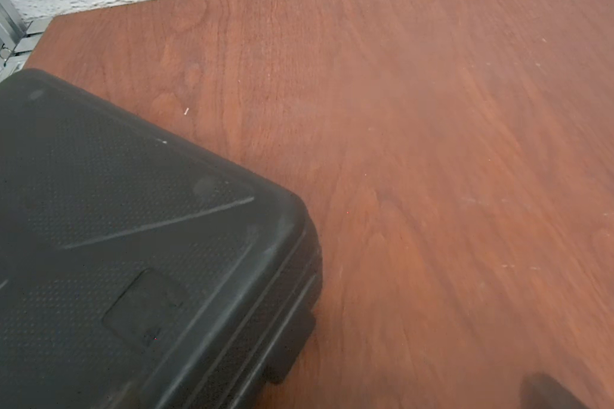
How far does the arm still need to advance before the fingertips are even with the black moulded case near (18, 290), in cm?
3.9 cm more.
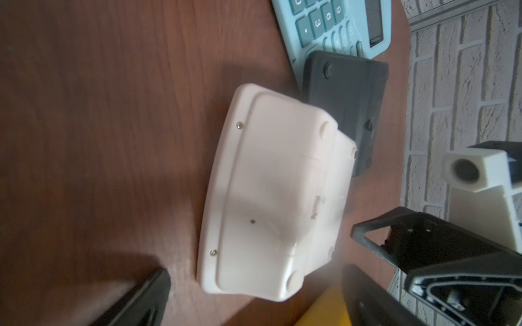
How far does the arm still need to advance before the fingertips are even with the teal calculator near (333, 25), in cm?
13.7 cm more.
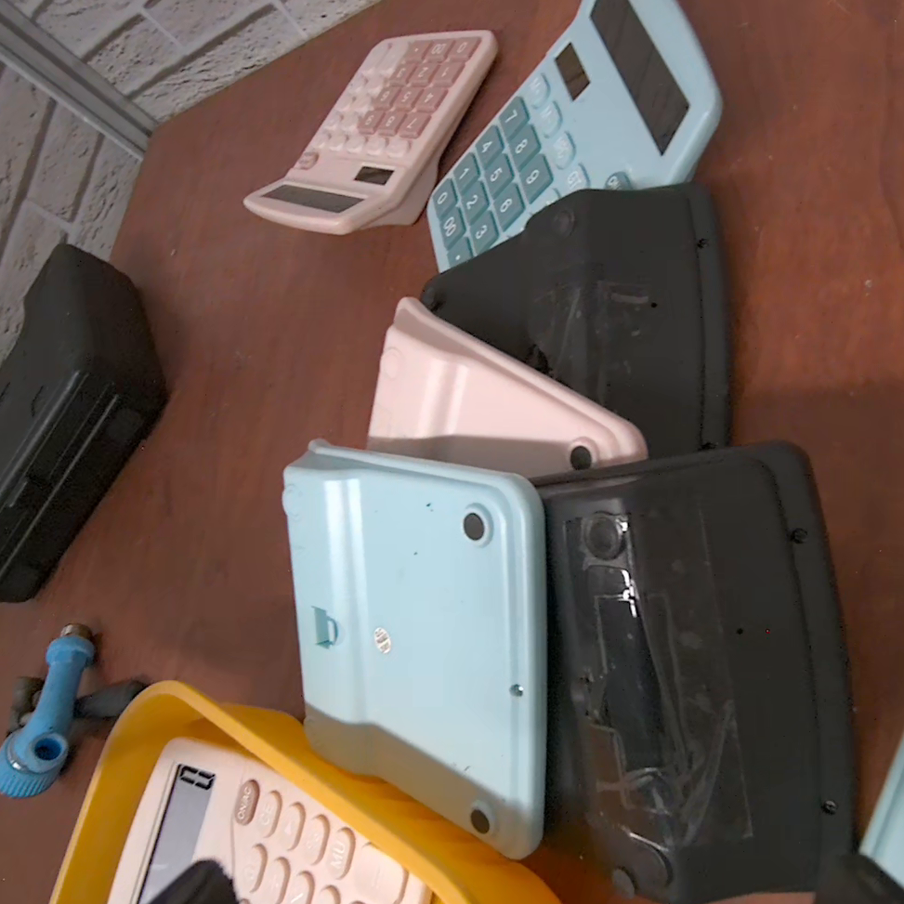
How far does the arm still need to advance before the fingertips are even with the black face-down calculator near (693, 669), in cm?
7.2 cm more.
